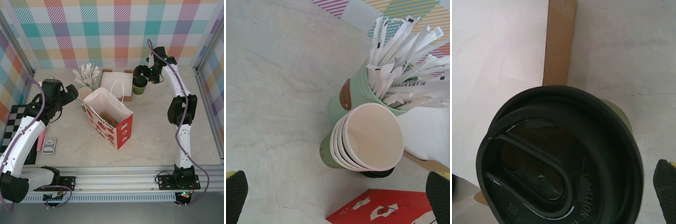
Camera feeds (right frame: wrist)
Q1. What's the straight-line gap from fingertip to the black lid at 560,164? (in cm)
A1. 0.6

